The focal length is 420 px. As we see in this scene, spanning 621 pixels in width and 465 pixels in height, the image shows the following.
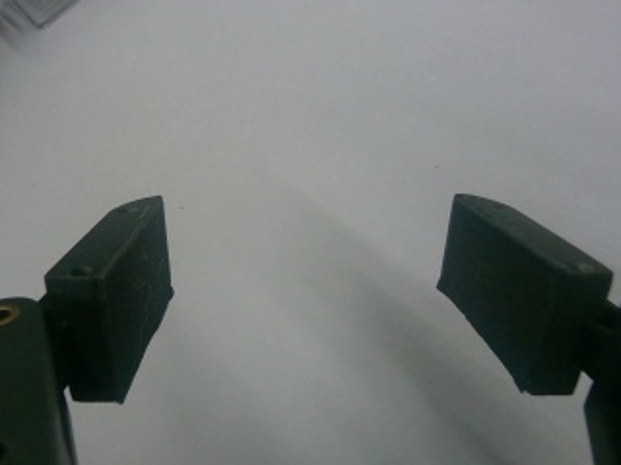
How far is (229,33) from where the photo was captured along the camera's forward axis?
9.65 inches

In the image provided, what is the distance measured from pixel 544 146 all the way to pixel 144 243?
0.145 metres

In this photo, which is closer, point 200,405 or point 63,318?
point 63,318

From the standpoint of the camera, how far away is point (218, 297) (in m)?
0.160

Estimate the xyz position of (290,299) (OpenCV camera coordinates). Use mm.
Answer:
(-8, 24, 153)

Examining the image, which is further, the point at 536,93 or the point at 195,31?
the point at 195,31

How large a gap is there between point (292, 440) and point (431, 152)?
118 millimetres

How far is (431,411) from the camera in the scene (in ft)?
0.411

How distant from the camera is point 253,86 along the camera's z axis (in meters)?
0.216

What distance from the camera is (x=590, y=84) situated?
0.553ft

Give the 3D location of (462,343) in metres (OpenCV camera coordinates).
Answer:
(0.046, 0.034, 0.133)

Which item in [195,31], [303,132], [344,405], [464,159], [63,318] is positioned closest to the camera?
[63,318]

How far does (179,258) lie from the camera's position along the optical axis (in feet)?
0.570

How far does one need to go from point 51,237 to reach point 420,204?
17.4 cm

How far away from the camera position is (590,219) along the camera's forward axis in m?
0.143

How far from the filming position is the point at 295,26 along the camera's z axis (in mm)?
232

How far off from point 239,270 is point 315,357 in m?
0.046
